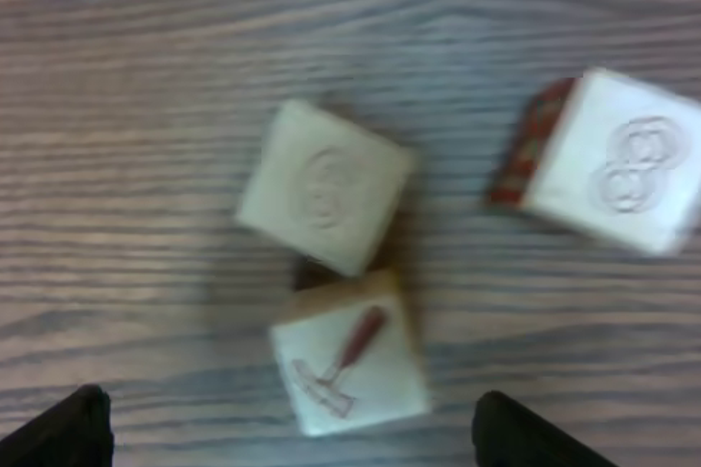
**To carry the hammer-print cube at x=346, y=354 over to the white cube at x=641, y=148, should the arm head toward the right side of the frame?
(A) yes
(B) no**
(A) yes

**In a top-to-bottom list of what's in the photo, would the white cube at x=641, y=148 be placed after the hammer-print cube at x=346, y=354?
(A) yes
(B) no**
(B) no

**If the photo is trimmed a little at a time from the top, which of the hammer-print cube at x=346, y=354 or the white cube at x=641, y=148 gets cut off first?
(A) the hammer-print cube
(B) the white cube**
(B) the white cube

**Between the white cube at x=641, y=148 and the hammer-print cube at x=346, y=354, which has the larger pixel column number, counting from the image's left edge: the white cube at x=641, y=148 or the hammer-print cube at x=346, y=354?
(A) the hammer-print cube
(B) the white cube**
(B) the white cube

